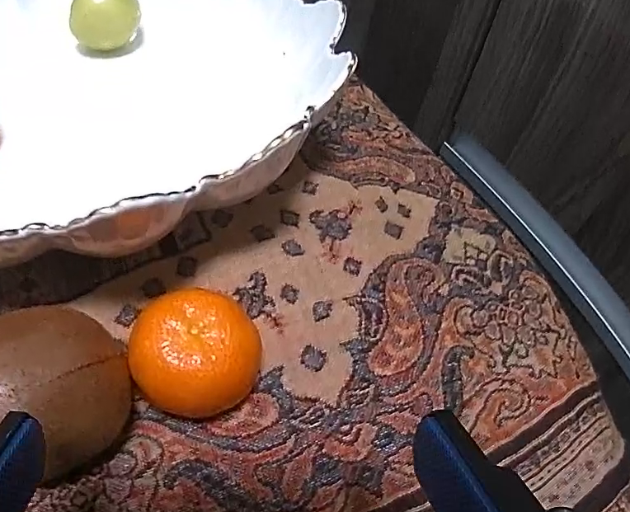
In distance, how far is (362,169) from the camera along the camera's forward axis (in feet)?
0.897

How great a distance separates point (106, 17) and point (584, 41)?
1.001 ft

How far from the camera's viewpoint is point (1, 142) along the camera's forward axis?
0.760 feet

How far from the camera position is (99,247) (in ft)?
0.521

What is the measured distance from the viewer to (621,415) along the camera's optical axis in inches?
13.35

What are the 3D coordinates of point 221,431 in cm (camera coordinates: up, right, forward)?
(-6.3, -3.2, 17.3)

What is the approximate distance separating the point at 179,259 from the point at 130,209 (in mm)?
76

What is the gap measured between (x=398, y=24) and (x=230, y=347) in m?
0.352

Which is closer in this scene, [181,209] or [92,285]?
[181,209]

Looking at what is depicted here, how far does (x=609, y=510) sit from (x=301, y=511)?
0.129m

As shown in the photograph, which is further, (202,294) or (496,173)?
(496,173)

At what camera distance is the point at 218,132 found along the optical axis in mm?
262

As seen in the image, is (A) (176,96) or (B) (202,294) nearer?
(B) (202,294)

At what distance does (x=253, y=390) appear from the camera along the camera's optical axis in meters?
0.186

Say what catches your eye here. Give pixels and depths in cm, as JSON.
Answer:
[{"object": "white bowl", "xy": [288, 135], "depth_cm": 17.2}]

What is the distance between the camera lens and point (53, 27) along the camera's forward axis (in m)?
0.293

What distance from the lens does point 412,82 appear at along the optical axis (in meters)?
0.425

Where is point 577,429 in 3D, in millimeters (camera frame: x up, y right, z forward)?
(-73, 118, 193)
